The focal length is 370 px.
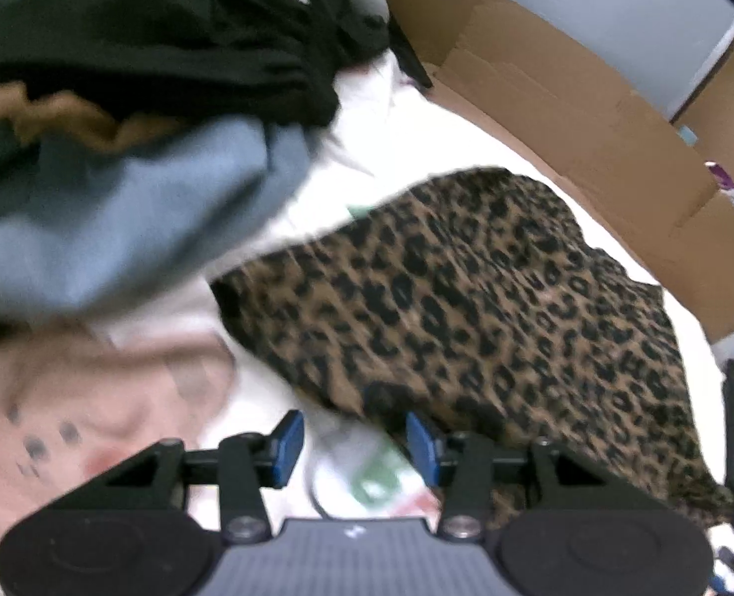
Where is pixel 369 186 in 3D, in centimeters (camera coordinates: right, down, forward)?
(0.2, -8.8, 28.3)

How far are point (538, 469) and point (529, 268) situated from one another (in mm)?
233

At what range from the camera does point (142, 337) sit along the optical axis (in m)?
0.167

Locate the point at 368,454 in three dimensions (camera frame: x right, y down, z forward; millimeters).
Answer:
(1, 84, 187)

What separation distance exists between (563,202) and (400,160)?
0.175 m

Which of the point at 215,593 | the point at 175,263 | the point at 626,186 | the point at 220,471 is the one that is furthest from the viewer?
the point at 626,186

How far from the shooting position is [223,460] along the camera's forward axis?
3.13 inches

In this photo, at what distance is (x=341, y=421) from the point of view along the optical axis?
0.192 m

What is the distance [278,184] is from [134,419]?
0.168m

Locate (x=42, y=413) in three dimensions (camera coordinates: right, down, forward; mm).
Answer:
(-164, 54, 124)

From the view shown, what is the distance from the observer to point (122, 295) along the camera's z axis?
0.531 feet

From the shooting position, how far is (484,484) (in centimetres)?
7.1

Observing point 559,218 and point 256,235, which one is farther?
point 559,218

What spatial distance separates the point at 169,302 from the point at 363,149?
20.7cm

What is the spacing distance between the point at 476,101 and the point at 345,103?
1.033ft

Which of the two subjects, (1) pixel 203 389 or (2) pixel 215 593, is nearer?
(2) pixel 215 593

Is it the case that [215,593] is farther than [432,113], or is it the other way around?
[432,113]

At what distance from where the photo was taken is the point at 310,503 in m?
0.165

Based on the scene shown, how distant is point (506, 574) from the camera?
4.2 centimetres

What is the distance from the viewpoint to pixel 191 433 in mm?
161

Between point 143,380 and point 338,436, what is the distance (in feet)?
0.354

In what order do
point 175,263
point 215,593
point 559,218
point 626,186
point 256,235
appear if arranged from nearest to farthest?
1. point 215,593
2. point 175,263
3. point 256,235
4. point 559,218
5. point 626,186

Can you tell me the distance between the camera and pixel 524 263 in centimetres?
28.1
